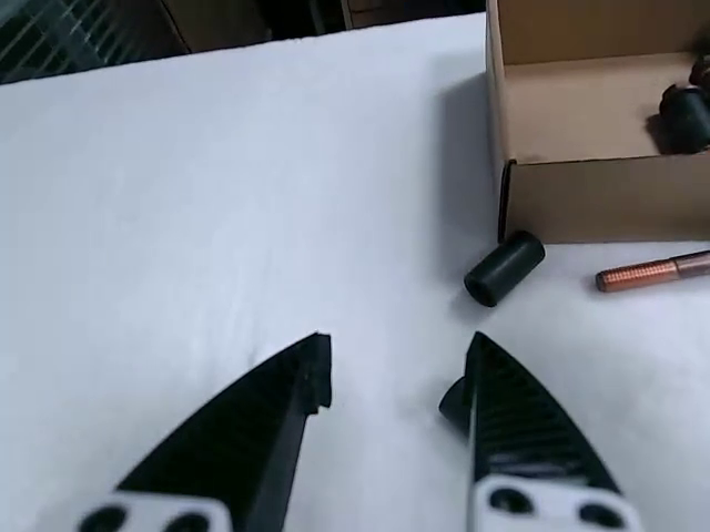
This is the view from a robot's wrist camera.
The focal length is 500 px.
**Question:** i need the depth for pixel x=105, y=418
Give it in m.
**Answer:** 0.218 metres

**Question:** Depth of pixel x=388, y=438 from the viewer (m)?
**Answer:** 0.191 metres

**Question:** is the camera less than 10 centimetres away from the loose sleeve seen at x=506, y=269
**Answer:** no

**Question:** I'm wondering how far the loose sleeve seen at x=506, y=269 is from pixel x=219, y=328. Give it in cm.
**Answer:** 13.3 centimetres

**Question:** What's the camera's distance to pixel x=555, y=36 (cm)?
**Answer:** 30.2 centimetres

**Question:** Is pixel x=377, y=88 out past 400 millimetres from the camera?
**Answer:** no

